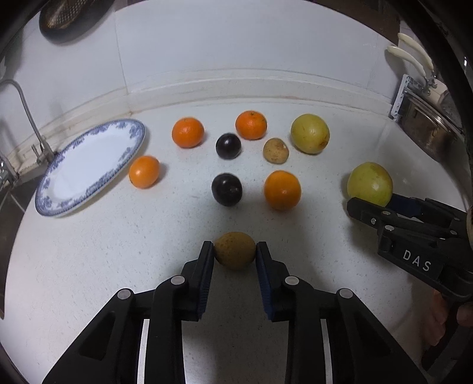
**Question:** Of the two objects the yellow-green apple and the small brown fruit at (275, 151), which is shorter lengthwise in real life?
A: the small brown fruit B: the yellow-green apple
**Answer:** A

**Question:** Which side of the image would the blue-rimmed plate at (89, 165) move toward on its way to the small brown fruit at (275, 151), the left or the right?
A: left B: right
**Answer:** B

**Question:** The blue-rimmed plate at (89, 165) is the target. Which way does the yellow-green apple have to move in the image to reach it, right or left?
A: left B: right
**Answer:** A

